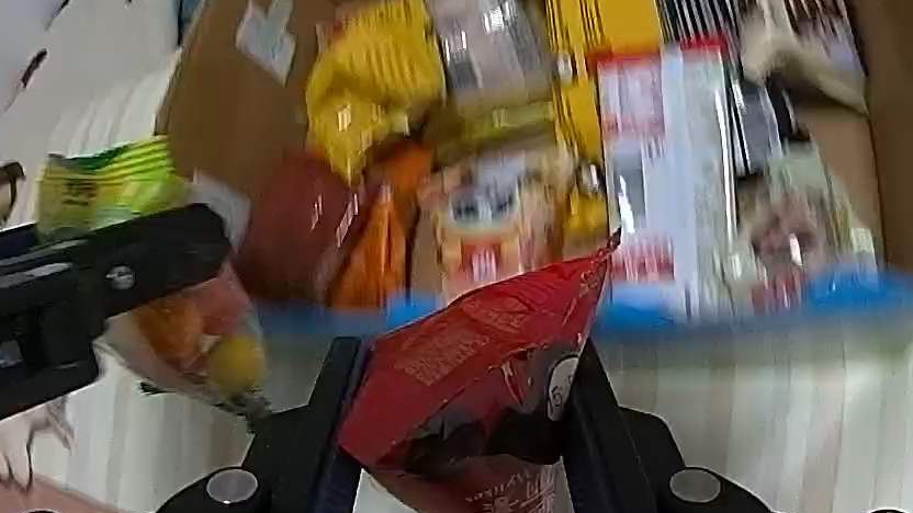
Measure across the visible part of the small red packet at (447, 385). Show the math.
Physical span ≈ 3.0 cm
Edge pixels: (368, 368), (563, 410)
Span in the image = √((563 - 368)² + (410 - 368)²) = 199 px
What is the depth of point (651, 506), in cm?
6.9
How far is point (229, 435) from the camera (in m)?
0.37
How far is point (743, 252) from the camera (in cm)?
27.4
